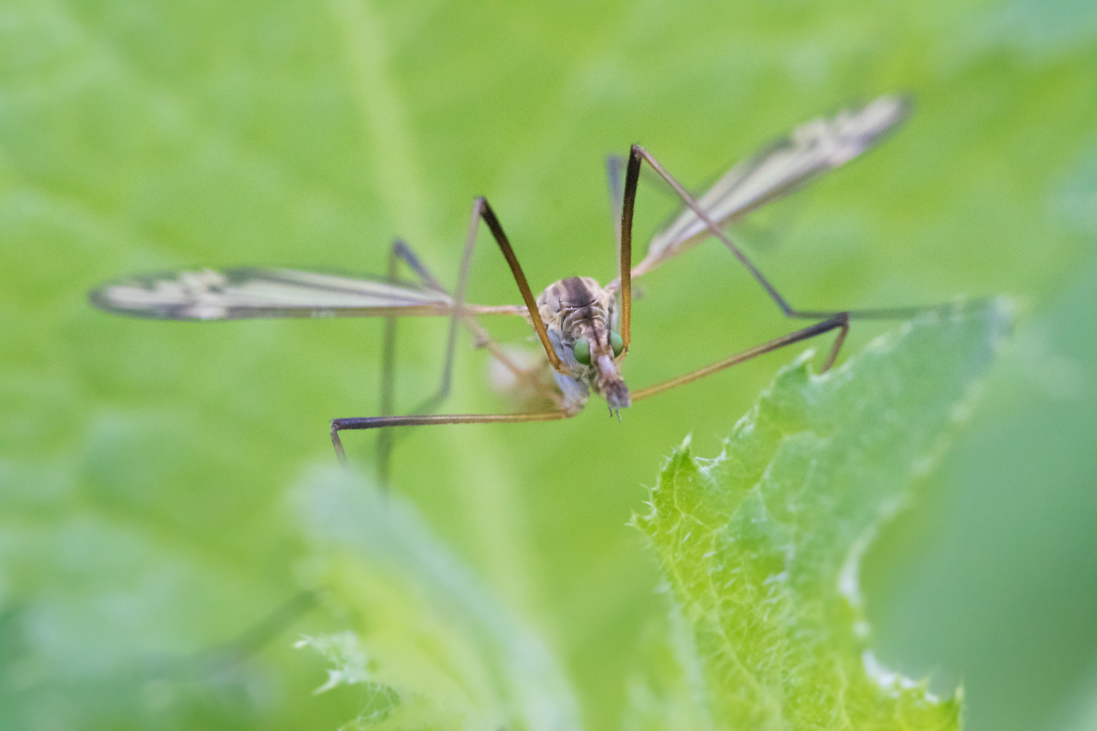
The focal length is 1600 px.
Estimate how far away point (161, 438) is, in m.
0.084
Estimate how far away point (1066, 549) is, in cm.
9.7
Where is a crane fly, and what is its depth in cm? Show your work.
Pixel: (551, 313)
Opposite edges: (103, 307), (906, 109)
Apparent size = √((906 - 103)² + (307 - 109)²) = 827 px
Actual size ≈ 3.8 cm
Distance from the camera = focal length · actual size / apparent size = 1600 · 3.8 / 827 = 7.4 cm
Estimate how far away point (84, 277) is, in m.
0.081
